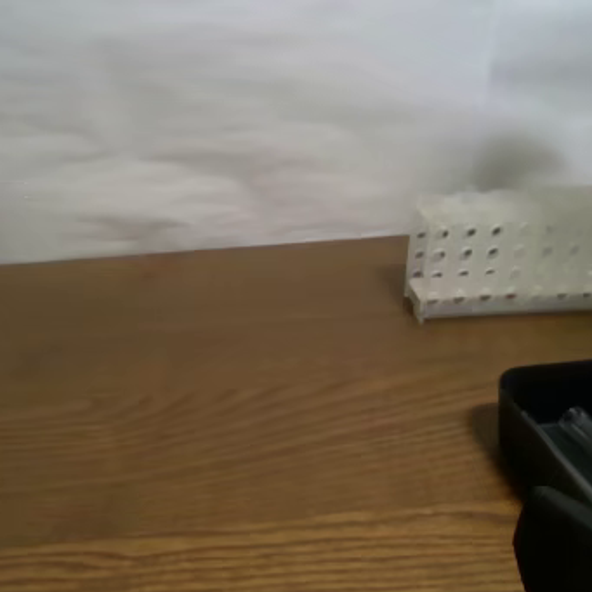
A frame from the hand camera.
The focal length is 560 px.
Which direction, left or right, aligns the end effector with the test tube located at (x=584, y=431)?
Right.

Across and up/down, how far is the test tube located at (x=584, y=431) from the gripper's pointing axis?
Right: 21.1 centimetres, down: 14.8 centimetres.

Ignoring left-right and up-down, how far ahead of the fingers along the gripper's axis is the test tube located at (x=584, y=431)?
21.8 centimetres.

